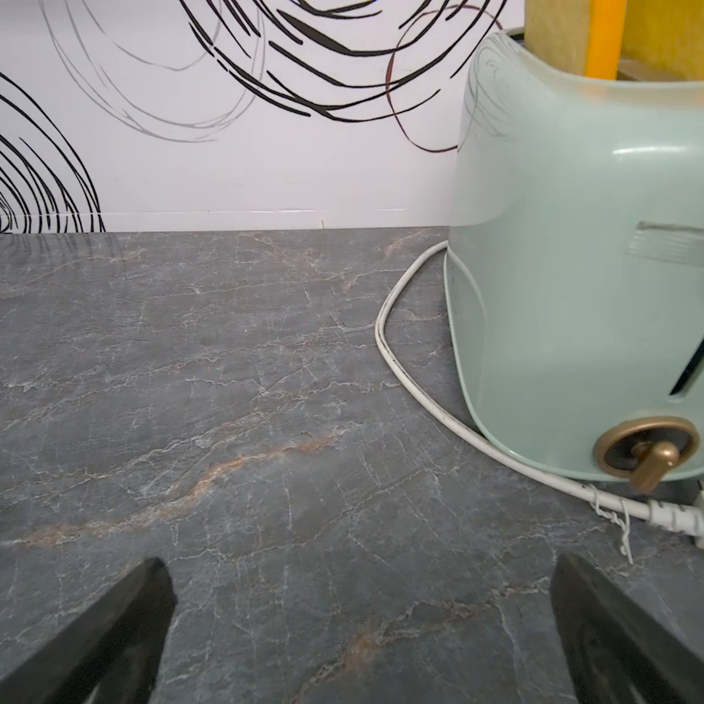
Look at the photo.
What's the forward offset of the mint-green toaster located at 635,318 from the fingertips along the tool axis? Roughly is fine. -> ~6 centimetres
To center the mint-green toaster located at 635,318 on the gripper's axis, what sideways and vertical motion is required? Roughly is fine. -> Right by 9 centimetres, up by 4 centimetres
